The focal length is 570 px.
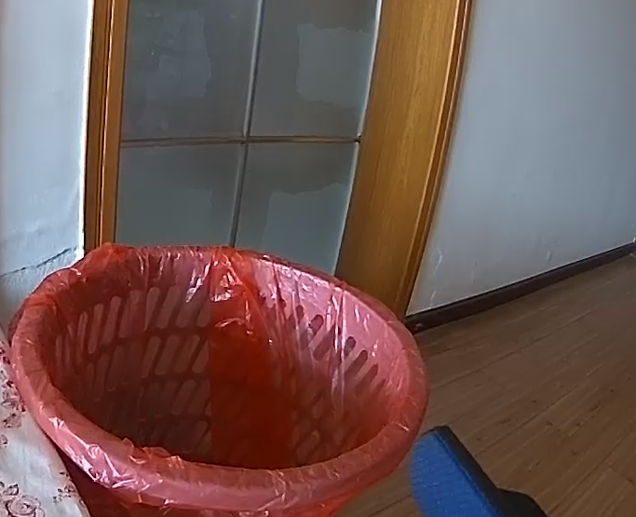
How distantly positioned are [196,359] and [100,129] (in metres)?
0.580

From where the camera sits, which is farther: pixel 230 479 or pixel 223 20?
pixel 223 20

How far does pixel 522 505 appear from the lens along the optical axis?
0.089 meters

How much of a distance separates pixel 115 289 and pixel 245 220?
1210mm

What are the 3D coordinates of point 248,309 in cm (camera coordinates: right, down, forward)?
(-6.1, 4.5, 50.5)

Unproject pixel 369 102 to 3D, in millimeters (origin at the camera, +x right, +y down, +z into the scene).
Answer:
(170, -471, 1725)

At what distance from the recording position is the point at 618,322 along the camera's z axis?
242.5 centimetres

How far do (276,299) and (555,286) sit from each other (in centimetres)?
243.8

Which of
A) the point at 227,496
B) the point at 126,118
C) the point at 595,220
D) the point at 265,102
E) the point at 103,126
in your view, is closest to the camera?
the point at 227,496

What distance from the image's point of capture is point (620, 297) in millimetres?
2721

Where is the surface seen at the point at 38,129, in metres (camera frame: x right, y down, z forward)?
(-0.459, -0.222, 0.866)

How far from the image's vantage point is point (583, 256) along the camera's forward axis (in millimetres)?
2765

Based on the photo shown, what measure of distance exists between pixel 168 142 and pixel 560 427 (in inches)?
54.92

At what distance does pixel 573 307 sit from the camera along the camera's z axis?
245.4cm

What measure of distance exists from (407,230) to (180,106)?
74.3 cm

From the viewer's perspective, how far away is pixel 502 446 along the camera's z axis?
4.808ft

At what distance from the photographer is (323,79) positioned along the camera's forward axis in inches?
63.71

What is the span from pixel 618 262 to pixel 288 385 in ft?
11.001

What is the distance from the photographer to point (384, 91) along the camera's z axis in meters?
1.679

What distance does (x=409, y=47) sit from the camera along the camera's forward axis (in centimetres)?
157.8

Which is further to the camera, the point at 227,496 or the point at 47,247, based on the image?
the point at 47,247

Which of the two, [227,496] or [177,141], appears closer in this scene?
[227,496]

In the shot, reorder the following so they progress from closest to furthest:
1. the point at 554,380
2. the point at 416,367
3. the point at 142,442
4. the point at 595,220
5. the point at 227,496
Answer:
1. the point at 227,496
2. the point at 416,367
3. the point at 142,442
4. the point at 554,380
5. the point at 595,220
